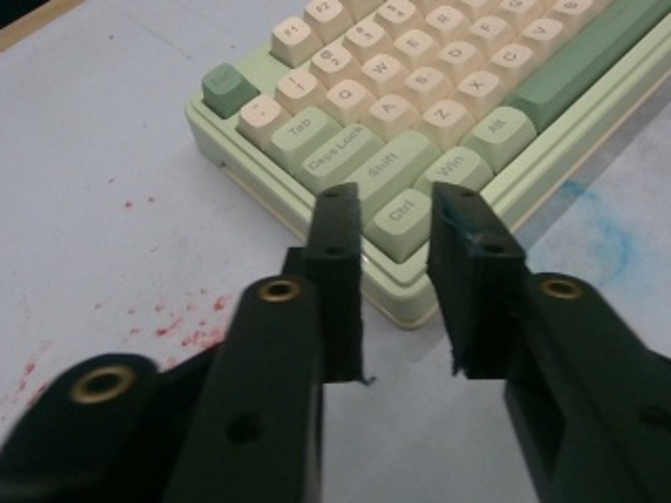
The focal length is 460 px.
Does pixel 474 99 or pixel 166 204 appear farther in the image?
pixel 166 204

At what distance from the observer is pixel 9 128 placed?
11.41 inches

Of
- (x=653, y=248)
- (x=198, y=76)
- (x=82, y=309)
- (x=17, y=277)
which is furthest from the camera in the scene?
(x=198, y=76)

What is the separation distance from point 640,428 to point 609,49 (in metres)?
0.161

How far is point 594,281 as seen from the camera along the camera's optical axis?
0.471 feet

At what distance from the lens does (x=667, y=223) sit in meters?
0.147

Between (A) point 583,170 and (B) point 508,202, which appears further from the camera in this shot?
(A) point 583,170

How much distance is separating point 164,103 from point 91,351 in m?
0.146

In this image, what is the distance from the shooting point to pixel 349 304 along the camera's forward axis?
84 millimetres

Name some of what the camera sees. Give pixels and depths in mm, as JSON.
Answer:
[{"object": "keyboard", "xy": [420, 95], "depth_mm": 168}]

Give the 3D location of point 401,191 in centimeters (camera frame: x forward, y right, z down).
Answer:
(15.3, 2.3, -2.0)

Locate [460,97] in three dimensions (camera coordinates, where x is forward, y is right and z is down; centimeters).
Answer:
(16.5, 4.6, -5.7)

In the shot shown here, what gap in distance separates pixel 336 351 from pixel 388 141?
0.329 ft

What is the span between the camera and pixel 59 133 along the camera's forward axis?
0.898ft

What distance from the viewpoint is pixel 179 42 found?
295mm

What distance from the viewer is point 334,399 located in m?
0.147

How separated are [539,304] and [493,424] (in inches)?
2.96

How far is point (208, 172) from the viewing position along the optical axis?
222 millimetres
